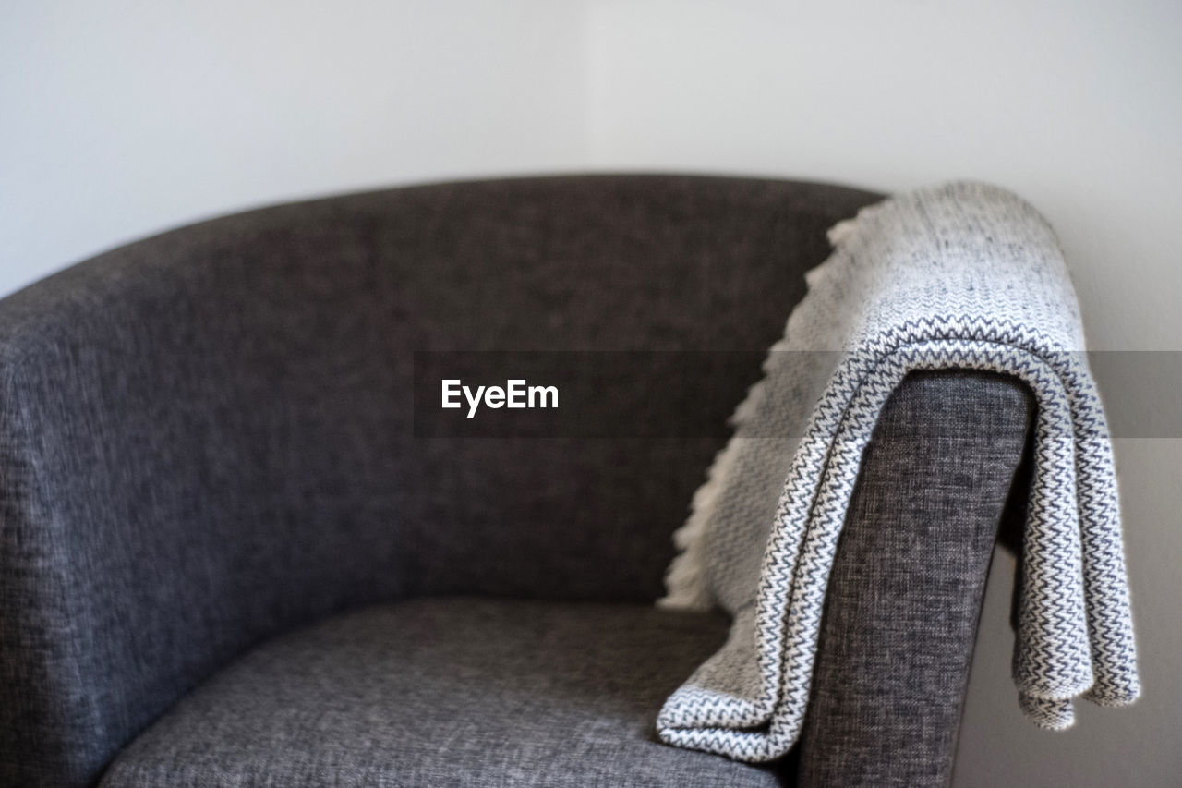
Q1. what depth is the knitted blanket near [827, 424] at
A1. I'd say 114.0 cm.

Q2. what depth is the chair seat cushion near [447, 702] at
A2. I'd say 126.1 cm.

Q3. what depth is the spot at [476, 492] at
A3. I'd say 149.2 cm.

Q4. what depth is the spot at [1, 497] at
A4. I'd say 119.8 cm.

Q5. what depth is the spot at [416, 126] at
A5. I'd say 166.5 cm.

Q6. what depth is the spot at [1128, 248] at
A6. I'd say 139.7 cm.

